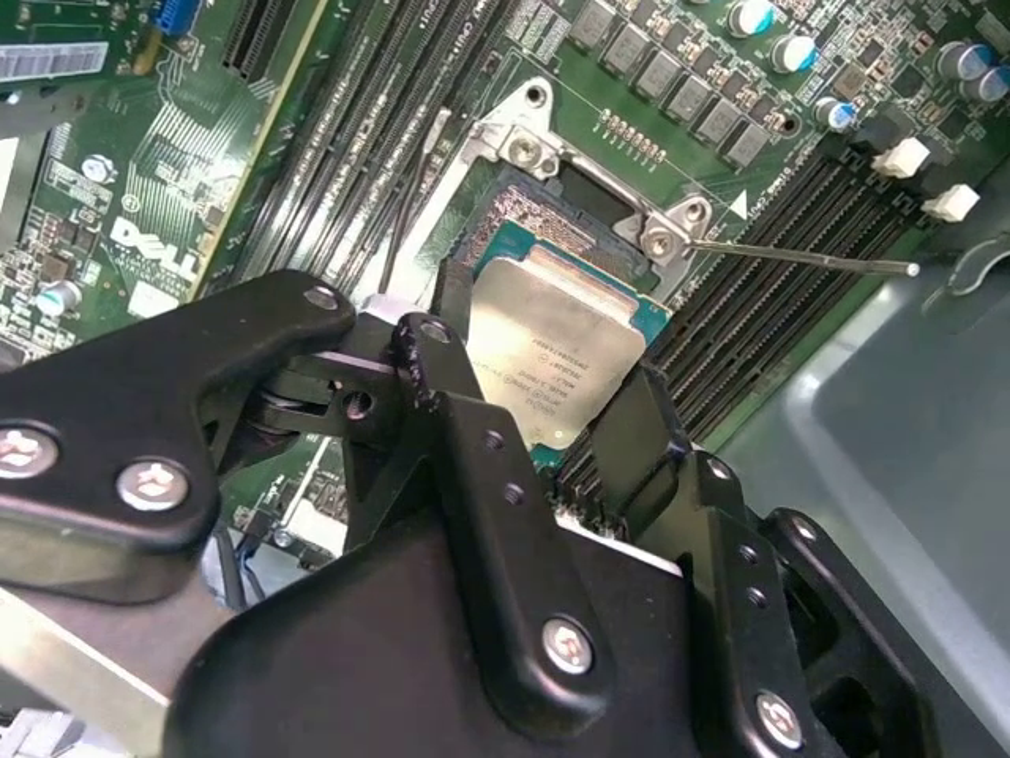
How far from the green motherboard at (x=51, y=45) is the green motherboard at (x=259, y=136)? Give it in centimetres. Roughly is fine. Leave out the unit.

4

